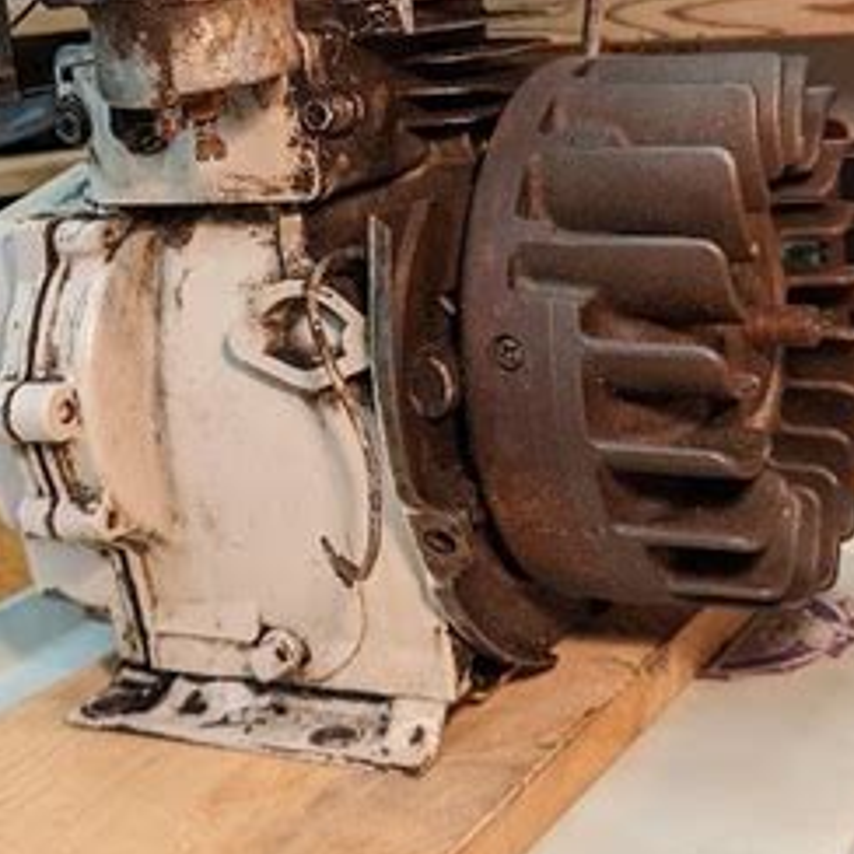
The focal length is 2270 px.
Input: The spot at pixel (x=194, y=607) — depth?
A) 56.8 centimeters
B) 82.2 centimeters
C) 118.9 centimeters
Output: B
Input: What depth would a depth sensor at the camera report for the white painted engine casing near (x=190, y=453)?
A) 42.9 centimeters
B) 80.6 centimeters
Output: B
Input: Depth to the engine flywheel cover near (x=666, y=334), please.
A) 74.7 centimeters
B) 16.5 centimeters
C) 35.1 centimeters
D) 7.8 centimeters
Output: A
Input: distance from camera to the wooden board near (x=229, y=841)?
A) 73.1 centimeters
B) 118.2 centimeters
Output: A
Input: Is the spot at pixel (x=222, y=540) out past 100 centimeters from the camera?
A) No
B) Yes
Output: A
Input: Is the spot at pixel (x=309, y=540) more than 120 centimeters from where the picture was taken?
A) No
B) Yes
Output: A
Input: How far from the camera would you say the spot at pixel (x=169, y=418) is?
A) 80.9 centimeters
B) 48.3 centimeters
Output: A
